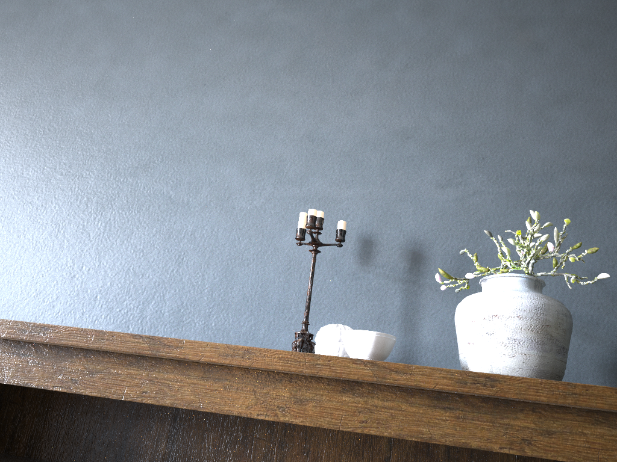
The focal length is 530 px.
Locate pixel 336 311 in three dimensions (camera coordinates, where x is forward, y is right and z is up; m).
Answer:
(1.52, 0.08, -0.21)

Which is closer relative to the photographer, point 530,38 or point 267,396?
point 267,396

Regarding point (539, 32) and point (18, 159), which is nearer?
point (539, 32)

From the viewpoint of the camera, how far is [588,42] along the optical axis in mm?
1673

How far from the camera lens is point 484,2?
1.79 m

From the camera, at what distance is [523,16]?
1.74 m

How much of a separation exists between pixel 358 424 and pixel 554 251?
578 millimetres

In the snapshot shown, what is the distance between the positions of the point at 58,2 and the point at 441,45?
1500 millimetres

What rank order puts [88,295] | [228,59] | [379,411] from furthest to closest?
[228,59] > [88,295] > [379,411]

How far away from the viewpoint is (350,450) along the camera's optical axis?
53.4 inches

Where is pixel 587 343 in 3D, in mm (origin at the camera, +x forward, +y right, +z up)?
(1388, 724, -271)

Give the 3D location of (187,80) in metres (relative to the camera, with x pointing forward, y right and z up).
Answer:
(1.88, -0.43, 0.56)

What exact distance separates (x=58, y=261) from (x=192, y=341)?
0.88 m

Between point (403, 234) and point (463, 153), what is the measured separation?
0.32m

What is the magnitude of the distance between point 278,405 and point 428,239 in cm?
72

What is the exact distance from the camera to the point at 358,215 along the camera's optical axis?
1.61 meters

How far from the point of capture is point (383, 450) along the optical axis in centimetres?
134

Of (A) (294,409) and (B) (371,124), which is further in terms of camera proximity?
(B) (371,124)

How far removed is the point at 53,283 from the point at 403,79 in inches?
51.3

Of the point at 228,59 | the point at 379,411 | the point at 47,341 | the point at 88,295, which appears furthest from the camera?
the point at 228,59

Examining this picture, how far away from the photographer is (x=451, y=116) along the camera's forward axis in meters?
1.67

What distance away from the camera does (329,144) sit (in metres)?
1.70

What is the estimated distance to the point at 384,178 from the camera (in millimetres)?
1634
